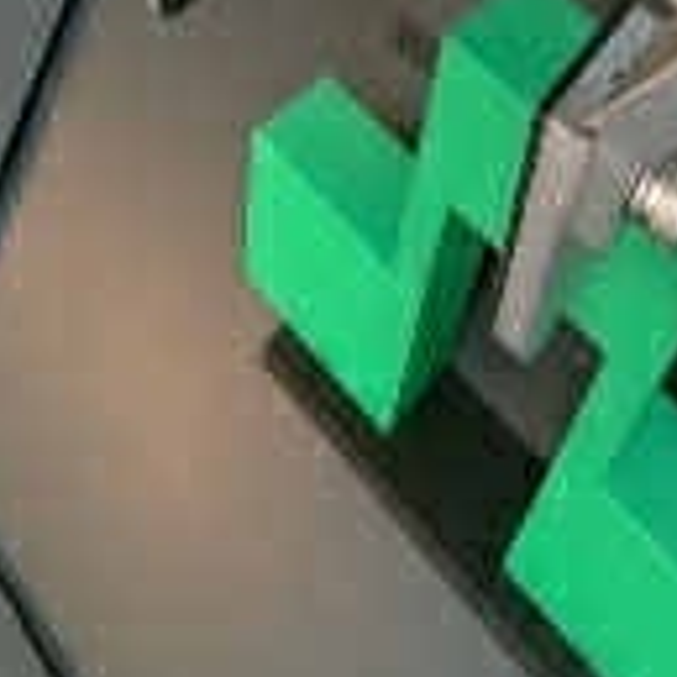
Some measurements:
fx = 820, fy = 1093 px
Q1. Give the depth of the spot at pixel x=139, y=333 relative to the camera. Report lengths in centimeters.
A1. 31.2 centimeters

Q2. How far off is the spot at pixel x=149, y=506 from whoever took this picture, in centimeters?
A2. 31.1 centimeters

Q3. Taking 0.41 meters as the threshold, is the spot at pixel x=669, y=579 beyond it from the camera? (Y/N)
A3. N

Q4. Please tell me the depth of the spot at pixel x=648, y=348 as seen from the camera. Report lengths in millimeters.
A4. 159 millimeters

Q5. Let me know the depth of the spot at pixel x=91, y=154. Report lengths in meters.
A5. 0.320 meters

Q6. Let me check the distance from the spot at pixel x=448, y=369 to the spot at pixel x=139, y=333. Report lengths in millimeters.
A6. 126 millimeters

